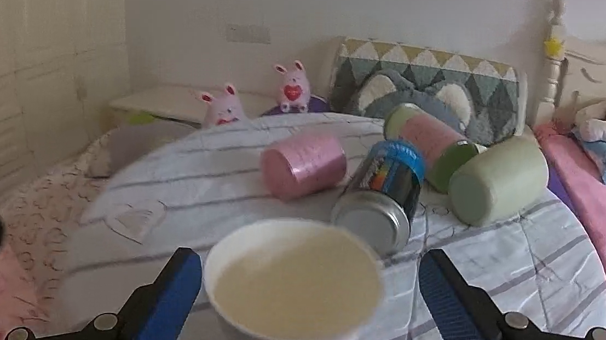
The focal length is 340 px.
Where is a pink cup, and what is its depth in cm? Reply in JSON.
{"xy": [304, 165], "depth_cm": 31.8}
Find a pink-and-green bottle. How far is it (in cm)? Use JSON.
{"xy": [425, 136], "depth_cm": 36.7}
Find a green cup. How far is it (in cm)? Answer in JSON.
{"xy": [498, 179], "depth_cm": 28.2}
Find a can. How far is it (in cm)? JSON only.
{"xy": [384, 195], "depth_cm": 24.1}
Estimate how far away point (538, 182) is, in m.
0.30
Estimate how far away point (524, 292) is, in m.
0.21
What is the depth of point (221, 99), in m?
0.75
